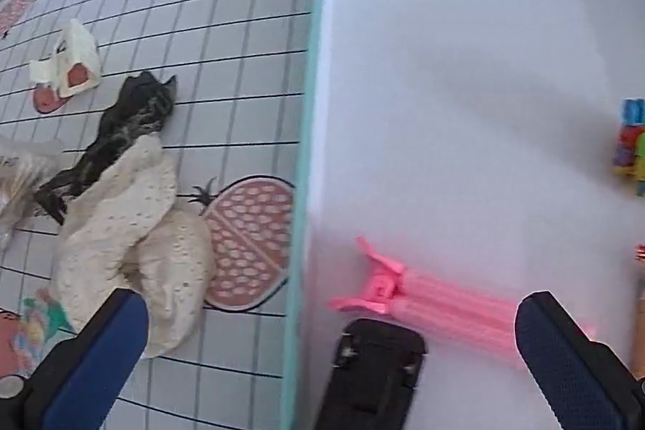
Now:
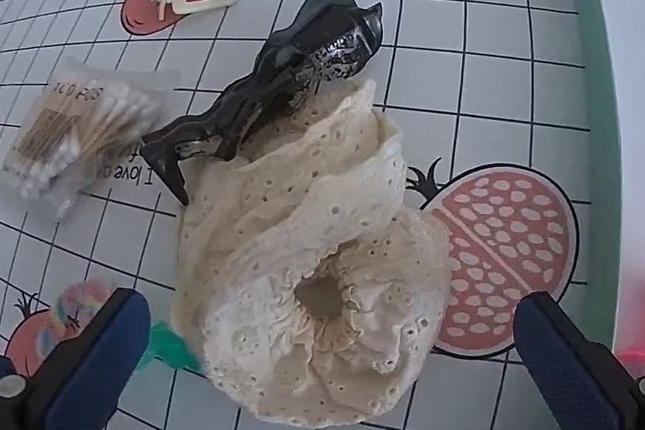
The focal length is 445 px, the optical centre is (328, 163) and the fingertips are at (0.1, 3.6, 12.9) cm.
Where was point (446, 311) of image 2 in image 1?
[212, 279]
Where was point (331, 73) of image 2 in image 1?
[142, 131]
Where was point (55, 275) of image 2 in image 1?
[5, 288]
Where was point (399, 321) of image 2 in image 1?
[166, 283]
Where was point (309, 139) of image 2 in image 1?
[104, 179]
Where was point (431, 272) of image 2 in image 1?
[190, 252]
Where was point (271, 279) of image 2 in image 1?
[86, 264]
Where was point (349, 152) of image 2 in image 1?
[124, 183]
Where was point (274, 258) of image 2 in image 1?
[84, 251]
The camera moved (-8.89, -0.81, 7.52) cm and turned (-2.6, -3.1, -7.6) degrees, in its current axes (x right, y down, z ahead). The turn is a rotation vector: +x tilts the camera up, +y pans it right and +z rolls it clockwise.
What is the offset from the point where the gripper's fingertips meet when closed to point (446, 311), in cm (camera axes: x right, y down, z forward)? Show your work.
Same point in image 1: (212, 279)
Lens distortion: too large to triangulate
Depth by eye ≈ 13.1 cm
Right of the camera ≈ 3.7 cm
Down from the camera ≈ 4.7 cm
Offset = (right, down, depth) - fingertips = (3.7, 4.7, 13.1) - (0.1, 3.6, 12.9) = (3.6, 1.1, 0.2) cm
Between the fingers? maybe
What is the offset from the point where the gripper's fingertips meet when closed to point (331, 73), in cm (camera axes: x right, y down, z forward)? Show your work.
Same point in image 1: (142, 131)
Lens distortion: too large to triangulate
Depth by eye ≈ 15.7 cm
Right of the camera = (x - centre x) * depth / focal length = (331 - 328) * 15.7 / 445 = 0.1 cm
Down from the camera = (y - centre y) * depth / focal length = (73 - 163) * 15.7 / 445 = -3.2 cm
Offset = (right, down, depth) - fingertips = (0.1, -3.2, 15.7) - (0.1, 3.6, 12.9) = (0.0, -6.8, 2.8) cm
Between the fingers? no
